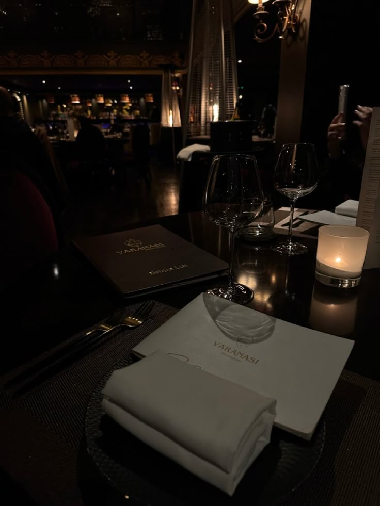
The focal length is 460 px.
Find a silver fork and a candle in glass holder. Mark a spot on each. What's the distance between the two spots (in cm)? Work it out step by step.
Silver fork: at (84, 342), depth ≈ 56.2 cm
Candle in glass holder: at (341, 255), depth ≈ 69.2 cm
Offset in the image plane ≈ 37.4 cm
Depth offset = 69.2 - 56.2 = 13.0 cm
Total distance = √(offset in the image plane² + depth offset²) = √(37.4² + 13.0²) = 39.6 cm
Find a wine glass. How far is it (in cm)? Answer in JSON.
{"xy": [233, 209], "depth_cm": 65.2}
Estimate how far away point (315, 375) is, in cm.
45.8
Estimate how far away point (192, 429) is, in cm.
37.5
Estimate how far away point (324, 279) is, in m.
0.717
